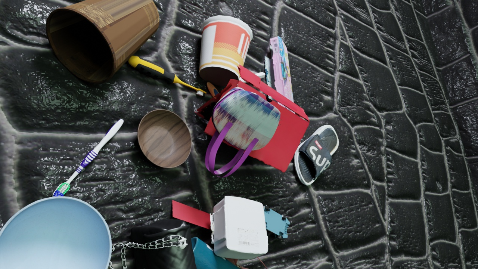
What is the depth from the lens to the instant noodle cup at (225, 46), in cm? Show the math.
Edges: (225, 15), (225, 86)
True span parallel to the image plane ≈ 16.7 cm
Apparent span = 86 - 15 = 71 px
Focal length ≈ 340 px
Distance from the camera = focal length × true span / apparent span = 340 × 16.7 / 71 = 80.0 cm
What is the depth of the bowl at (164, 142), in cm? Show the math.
Edges: (163, 109), (163, 168)
True span parallel to the image plane ≈ 11.7 cm
Apparent span = 168 - 109 = 59 px
Distance from the camera = focal length × true span / apparent span = 340 × 11.7 / 59 = 67.4 cm
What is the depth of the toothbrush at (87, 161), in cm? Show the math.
Edges: (123, 121), (55, 196)
True span parallel to the image plane ≈ 17.5 cm
Apparent span = √((123 - 55)² + (196 - 121)²) = 101 px
Distance from the camera = focal length × true span / apparent span = 340 × 17.5 / 101 = 58.9 cm
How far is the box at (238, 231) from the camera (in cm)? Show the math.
Edges: (238, 197), (238, 259)
True span parallel to the image plane ≈ 12.3 cm
Apparent span = 259 - 197 = 62 px
Distance from the camera = focal length × true span / apparent span = 340 × 12.3 / 62 = 67.5 cm
